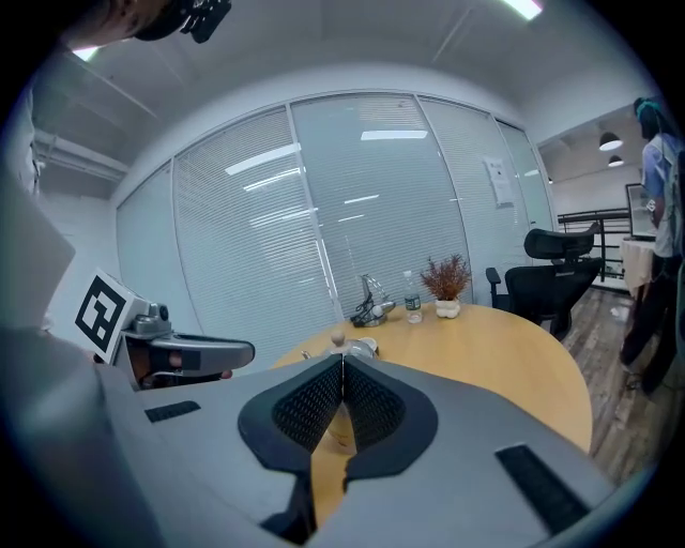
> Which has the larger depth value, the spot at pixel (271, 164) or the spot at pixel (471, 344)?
It would be the spot at pixel (271, 164).
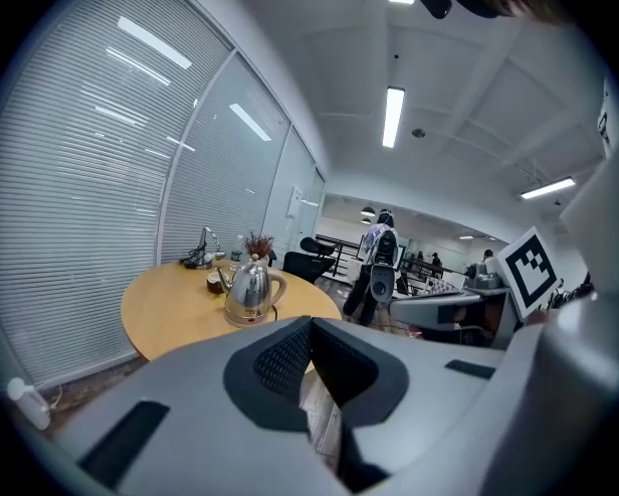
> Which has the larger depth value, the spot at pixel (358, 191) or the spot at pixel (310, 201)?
It would be the spot at pixel (358, 191).
